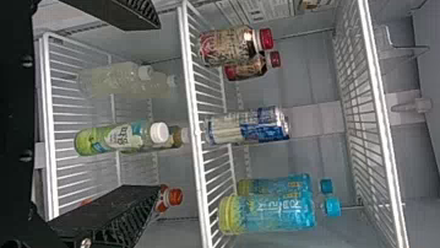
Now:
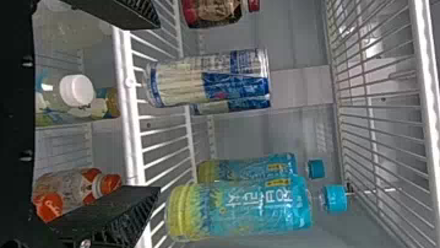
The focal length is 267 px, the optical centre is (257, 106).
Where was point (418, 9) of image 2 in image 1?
[374, 83]
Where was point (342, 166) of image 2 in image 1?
[354, 183]
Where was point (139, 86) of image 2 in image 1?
[201, 133]
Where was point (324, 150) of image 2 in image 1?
[338, 170]
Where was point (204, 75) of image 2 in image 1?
[240, 125]
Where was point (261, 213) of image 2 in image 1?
[280, 215]
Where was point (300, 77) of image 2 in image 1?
[317, 111]
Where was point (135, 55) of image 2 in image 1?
[199, 114]
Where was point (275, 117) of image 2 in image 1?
[297, 143]
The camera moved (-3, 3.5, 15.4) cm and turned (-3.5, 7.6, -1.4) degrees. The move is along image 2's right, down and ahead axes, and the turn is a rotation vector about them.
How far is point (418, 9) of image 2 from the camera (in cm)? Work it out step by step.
Same point in image 1: (374, 83)
Lens distortion: small
With the camera's turn undone = (374, 83) rotated by (3.5, -7.6, 1.4) degrees = (335, 70)
Disparity in x = 335 - 418 = -83 px
Pixels from centre = 335 - 257 = 78 px
Depth = (focal length · move right - pixels from centre · move ahead) / disparity = (267 · (-3) - 78 · 15.4) / (-83) = (-801 - 1201.2) / (-83) = -2002.2 / (-83) = 24.1 cm
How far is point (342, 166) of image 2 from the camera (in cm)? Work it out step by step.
Same point in image 1: (354, 183)
Lens distortion: small
With the camera's turn undone = (354, 183) rotated by (3.5, -7.6, 1.4) degrees = (313, 165)
Disparity in x = 313 - 342 = -29 px
Pixels from centre = 313 - 257 = 56 px
Depth = (focal length · move right - pixels from centre · move ahead) / disparity = (267 · (-3) - 56 · 15.4) / (-29) = (-801 - 862.4) / (-29) = -1663.4 / (-29) = 57.4 cm
